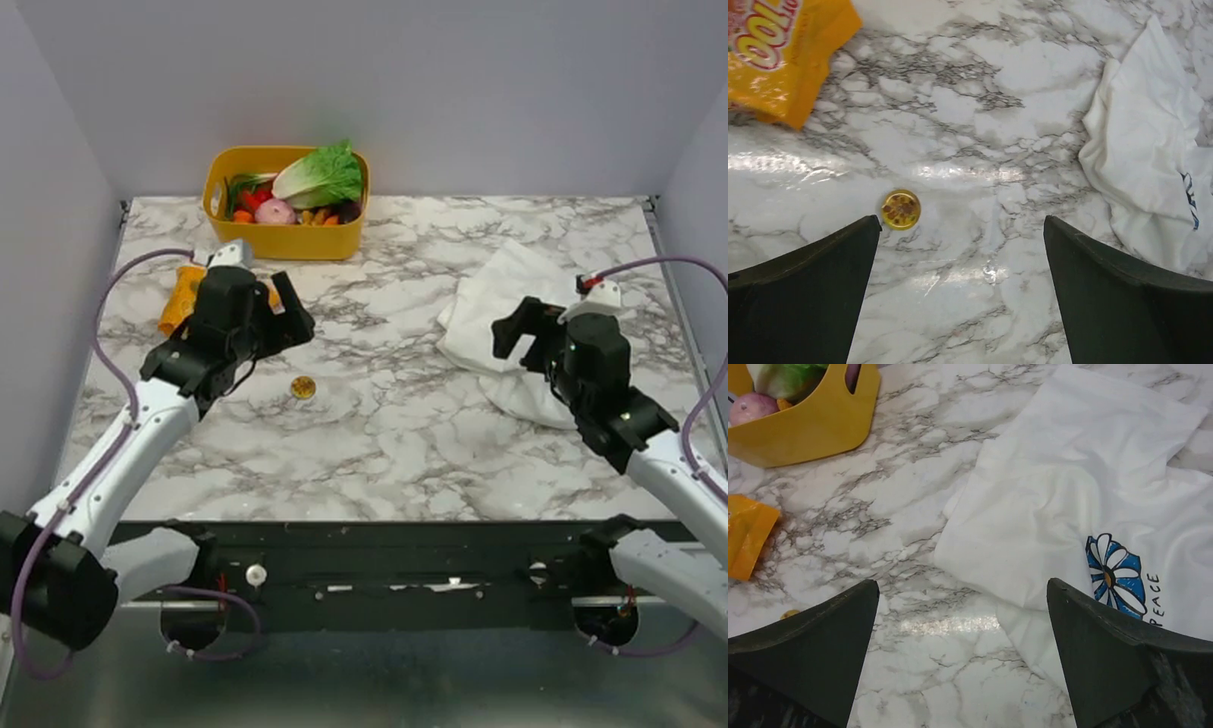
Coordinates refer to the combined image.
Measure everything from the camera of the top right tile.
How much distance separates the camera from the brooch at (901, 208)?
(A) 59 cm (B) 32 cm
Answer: (B) 32 cm
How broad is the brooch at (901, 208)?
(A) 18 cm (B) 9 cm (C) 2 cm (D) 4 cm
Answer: (D) 4 cm
